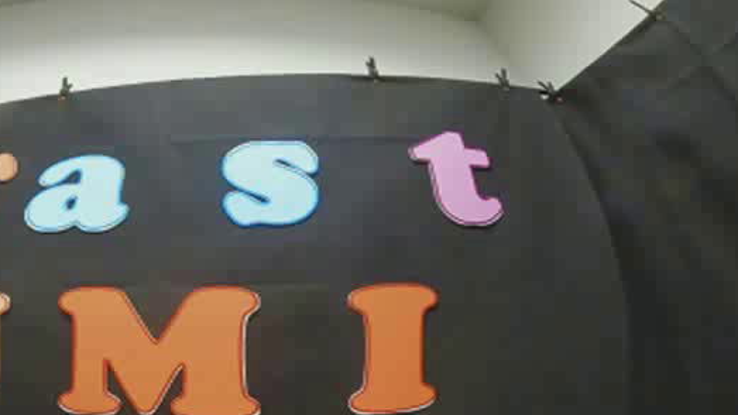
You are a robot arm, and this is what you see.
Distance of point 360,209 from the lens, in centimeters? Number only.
93.2
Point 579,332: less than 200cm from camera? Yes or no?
Yes.
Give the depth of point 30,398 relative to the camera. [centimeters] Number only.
60.1
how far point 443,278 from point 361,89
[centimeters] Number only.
53.9
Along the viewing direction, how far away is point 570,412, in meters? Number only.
0.856
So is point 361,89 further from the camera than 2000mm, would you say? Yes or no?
No.
